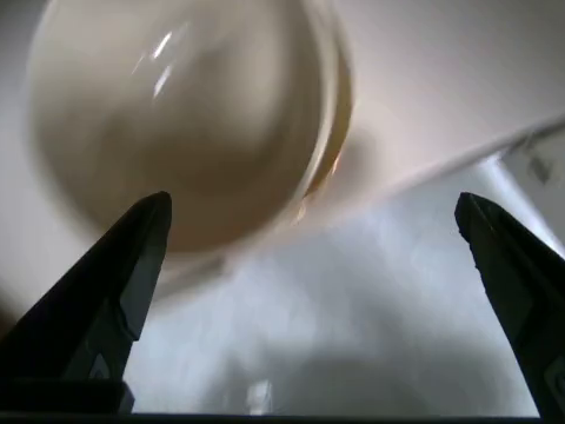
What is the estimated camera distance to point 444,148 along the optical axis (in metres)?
0.225

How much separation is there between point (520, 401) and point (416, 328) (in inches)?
7.48

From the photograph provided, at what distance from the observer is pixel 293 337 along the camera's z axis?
0.687m

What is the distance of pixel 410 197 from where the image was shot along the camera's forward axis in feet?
2.041

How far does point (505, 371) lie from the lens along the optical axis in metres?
0.594

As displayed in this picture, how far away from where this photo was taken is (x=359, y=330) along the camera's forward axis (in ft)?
2.148

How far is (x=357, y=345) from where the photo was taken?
0.658m

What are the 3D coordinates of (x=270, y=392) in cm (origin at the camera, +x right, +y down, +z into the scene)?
(-2.3, 33.3, 70.9)

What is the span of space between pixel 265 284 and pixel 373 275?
0.192 meters

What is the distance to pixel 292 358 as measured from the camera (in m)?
0.691

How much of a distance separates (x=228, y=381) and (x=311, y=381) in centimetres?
16.0

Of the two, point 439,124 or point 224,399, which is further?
point 224,399

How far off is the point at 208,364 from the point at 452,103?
2.201ft

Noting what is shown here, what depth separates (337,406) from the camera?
0.674 m

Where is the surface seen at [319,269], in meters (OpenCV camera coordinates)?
(0.064, 0.098, 0.666)

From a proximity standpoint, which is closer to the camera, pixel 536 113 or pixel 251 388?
pixel 536 113

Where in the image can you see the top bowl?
(184,130)
